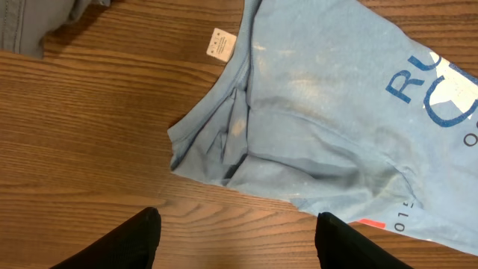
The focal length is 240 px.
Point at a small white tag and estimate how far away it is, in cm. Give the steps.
Position in the image: (221, 44)
Edge pixels: (217, 58), (226, 32)
Apparent size = √((226 - 217)² + (58 - 32)²) = 28 px
Physical size ≈ 2.6 cm
Depth = focal length · physical size / apparent size = 240 · 2.6 / 28 = 22.3 cm
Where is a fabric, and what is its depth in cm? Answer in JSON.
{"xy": [329, 127], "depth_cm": 26.5}
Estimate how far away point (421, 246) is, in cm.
31.5
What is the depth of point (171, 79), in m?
0.249
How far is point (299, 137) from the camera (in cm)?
26.9
